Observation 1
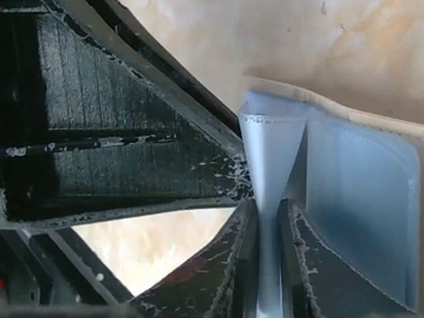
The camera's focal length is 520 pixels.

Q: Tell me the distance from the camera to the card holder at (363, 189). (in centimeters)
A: 15.3 centimeters.
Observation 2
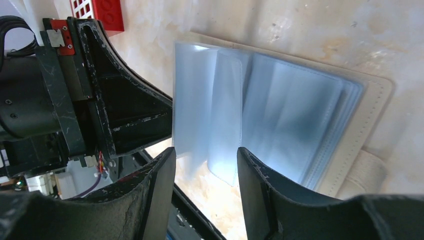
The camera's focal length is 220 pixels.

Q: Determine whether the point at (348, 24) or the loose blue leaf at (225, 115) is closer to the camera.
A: The point at (348, 24).
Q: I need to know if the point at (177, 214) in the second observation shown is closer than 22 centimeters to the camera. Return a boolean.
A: False
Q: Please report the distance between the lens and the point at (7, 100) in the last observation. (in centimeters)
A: 13.1 centimeters.
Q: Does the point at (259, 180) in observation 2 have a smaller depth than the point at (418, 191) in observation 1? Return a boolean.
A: True
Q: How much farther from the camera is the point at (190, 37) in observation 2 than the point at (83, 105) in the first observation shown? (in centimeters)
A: 4.8 centimeters.
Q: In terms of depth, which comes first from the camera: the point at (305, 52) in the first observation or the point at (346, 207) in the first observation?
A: The point at (346, 207) in the first observation.
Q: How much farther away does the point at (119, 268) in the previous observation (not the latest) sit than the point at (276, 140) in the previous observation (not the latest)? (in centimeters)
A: 16.3 centimeters.
